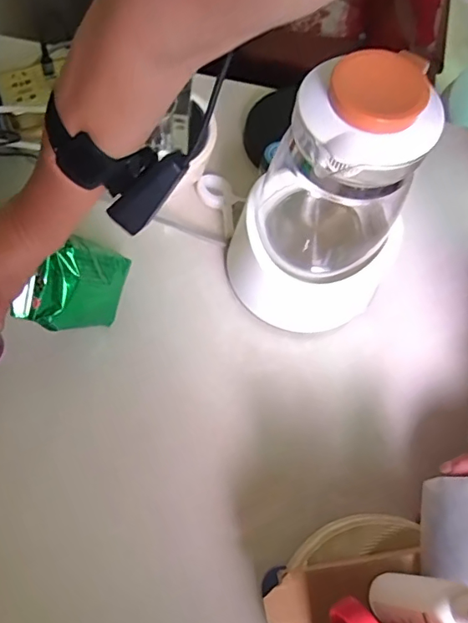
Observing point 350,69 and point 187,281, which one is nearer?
point 350,69

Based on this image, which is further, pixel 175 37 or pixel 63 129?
pixel 63 129

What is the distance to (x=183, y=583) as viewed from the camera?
45.1 cm

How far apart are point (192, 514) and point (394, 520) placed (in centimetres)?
19.3

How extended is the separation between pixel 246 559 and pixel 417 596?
0.617ft

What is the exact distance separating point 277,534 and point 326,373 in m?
0.19

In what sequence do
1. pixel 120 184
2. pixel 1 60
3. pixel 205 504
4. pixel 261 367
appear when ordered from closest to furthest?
pixel 120 184
pixel 205 504
pixel 261 367
pixel 1 60

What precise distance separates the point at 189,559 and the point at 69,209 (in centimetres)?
34.6

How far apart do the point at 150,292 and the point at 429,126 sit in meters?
0.32

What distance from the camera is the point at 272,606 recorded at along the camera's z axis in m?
0.37

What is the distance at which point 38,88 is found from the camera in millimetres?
619

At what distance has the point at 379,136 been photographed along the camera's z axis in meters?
0.40

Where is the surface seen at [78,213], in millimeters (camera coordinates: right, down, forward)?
(-125, -77, 396)

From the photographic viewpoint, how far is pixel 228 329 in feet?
1.89

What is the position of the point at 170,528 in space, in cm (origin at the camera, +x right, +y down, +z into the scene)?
(-6.5, 22.1, 47.6)

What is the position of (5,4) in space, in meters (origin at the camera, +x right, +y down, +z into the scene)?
(-0.411, -0.542, 0.915)

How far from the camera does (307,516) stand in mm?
494

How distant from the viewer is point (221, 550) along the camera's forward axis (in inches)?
18.52

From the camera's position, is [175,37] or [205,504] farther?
[205,504]

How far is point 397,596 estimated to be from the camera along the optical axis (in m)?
0.34

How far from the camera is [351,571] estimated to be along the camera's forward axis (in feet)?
1.28

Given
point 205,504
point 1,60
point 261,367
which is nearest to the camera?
point 205,504

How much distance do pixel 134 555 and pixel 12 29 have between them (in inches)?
38.31
